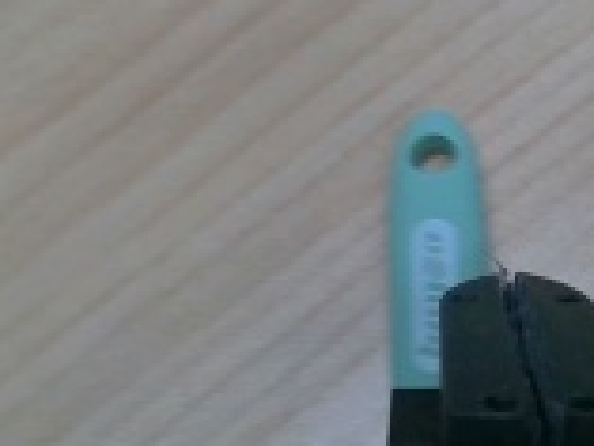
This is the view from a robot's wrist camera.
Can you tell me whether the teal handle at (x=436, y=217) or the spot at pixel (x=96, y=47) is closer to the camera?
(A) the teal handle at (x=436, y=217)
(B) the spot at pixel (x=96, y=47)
A
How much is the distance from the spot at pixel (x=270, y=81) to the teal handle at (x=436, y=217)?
4 cm
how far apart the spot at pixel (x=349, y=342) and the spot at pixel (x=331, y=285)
1 cm
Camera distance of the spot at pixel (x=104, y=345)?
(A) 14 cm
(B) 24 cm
A
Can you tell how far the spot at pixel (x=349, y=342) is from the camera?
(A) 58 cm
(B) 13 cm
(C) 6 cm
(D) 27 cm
B
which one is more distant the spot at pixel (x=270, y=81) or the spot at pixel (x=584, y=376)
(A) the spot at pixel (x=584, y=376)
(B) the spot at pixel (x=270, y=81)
B
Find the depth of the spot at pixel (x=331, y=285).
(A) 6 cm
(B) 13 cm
B
